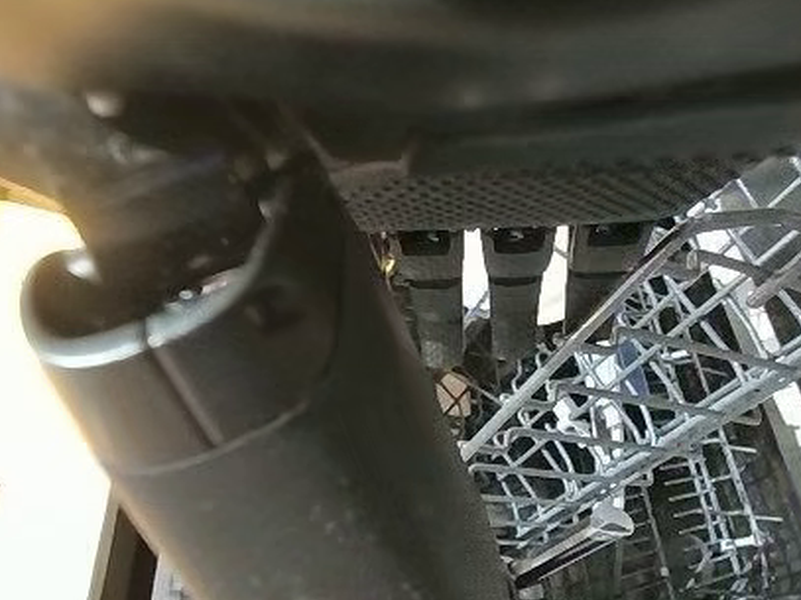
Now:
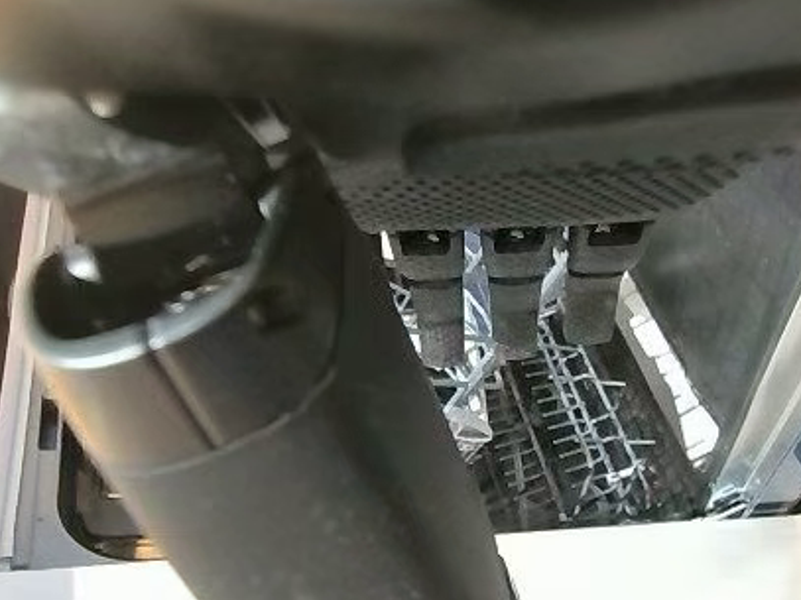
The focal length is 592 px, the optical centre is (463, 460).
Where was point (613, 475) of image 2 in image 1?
[727, 542]
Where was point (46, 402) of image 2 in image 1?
hidden
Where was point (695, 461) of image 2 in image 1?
out of view
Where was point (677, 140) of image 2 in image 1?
on the gripper
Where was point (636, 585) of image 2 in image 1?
out of view
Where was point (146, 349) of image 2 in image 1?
on the gripper
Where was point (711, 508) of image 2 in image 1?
out of view
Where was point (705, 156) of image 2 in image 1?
on the gripper
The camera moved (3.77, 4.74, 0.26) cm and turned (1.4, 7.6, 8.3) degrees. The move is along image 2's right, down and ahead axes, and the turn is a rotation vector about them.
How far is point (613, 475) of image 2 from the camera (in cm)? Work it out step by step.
Same point in image 1: (727, 542)
Lens distortion: small
With the camera's turn undone = (727, 542) rotated by (-1.4, -7.6, -8.3) degrees = (648, 521)
Parallax in y = 521 - 475 = 46 px
Pixels from centre = 521 - 460 = 61 px
Depth = (focal length * move down - pixels from centre * move ahead) / parallax = (592 * 4.74 - 61 * 0.26) / 46 = (2806.08 - 15.86) / 46 = 2790.22 / 46 = 60.7 cm
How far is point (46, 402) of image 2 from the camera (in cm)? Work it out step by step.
Same point in image 1: hidden, so can't triangulate
Depth by eye: about 30.9 cm
